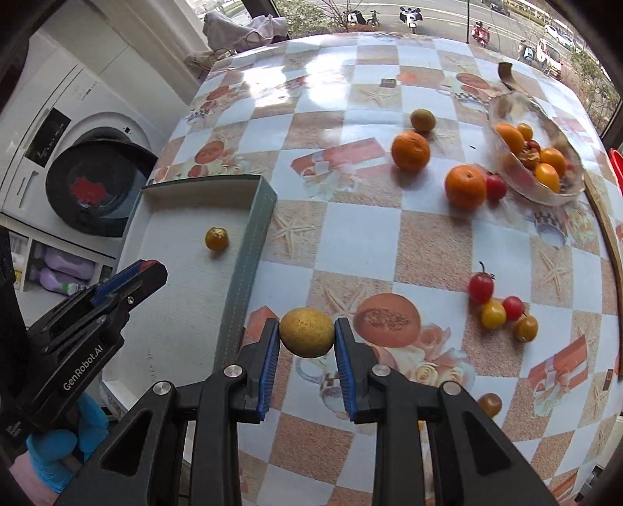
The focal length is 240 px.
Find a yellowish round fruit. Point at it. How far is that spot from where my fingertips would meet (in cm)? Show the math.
Where the fingertips would meet: pixel (307, 331), depth ≈ 12.9 cm
Yellowish round fruit: pixel (307, 336), depth ≈ 11.0 cm
Forward = object depth - fingertip depth = 11.0 - 12.9 = -1.9 cm
Right of the fingertips ≈ 0.0 cm
Down from the fingertips ≈ -0.3 cm
Distance = √(forward² + right² + down²) = √((-1.9)² + 0.0² + (-0.3)²) = 1.9 cm
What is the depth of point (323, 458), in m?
0.156
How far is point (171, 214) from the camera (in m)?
0.274
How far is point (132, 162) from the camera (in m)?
0.465
